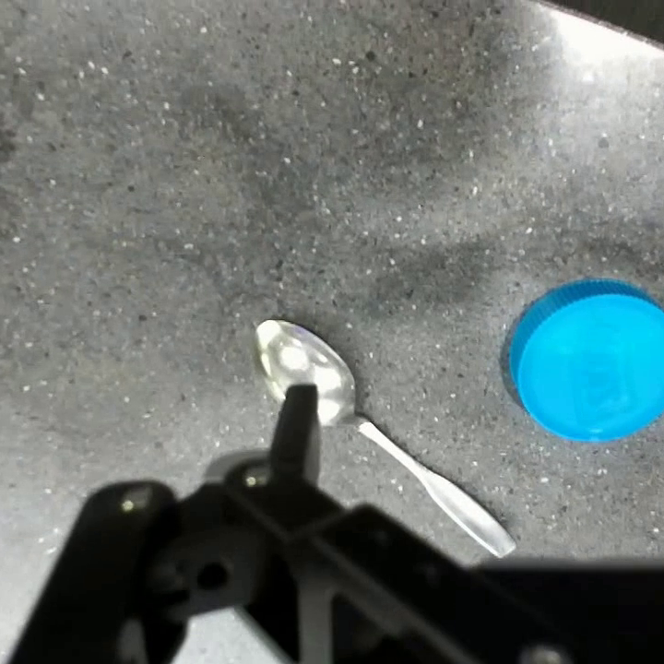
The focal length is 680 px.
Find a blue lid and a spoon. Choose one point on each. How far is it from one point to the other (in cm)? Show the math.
Blue lid: at (598, 353), depth: about 28.8 cm
Spoon: at (299, 361), depth: about 30.5 cm
Offset across the image: about 12.9 cm
Depth offset = 30.5 - 28.8 = 1.7 cm
Distance = sqrt(offset across the image^2 + depth offset^2) = sqrt(12.9^2 + 1.7^2) = 13.0 cm
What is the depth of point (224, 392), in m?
0.316
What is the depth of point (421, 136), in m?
0.269
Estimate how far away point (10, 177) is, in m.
0.276
